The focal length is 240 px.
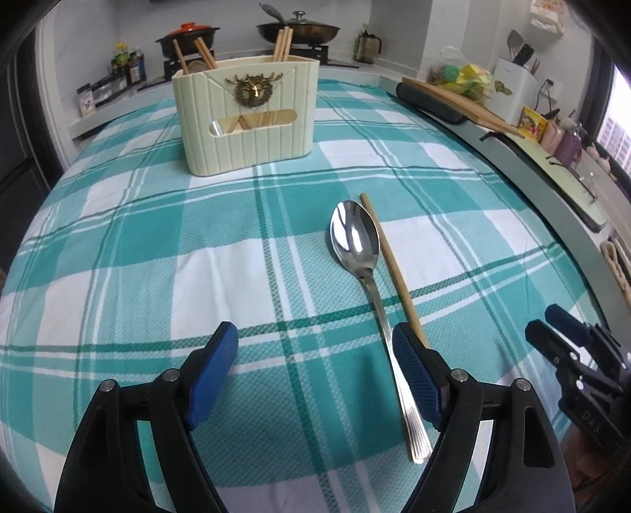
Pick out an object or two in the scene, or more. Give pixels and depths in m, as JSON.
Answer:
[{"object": "cream utensil holder", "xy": [245, 118], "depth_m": 0.215}, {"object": "single wooden chopstick", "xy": [391, 268], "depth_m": 0.183}, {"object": "teal plaid cloth", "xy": [158, 237], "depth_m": 0.188}, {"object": "steel spoon", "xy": [355, 237], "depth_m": 0.181}]

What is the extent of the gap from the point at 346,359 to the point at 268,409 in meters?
0.056

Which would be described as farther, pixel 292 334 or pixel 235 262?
pixel 235 262

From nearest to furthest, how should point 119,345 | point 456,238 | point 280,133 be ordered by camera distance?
point 119,345 < point 456,238 < point 280,133

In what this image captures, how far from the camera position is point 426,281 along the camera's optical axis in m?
0.181

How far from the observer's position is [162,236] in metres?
0.189

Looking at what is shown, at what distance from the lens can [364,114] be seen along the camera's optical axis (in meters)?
0.421

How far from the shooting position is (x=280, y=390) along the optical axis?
12.4cm

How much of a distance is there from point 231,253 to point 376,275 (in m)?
0.113

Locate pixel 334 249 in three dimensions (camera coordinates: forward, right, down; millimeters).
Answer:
(184, 16, -8)

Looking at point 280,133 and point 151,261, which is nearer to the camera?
point 151,261

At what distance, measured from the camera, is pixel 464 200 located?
26.1 centimetres

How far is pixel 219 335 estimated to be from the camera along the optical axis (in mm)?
101

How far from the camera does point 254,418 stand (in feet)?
0.371

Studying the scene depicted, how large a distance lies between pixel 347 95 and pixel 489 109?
578 millimetres

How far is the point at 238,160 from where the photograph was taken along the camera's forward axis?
249 mm

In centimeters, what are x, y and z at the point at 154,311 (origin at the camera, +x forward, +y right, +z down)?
(14.6, -11.5, 3.6)

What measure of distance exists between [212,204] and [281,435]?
203mm
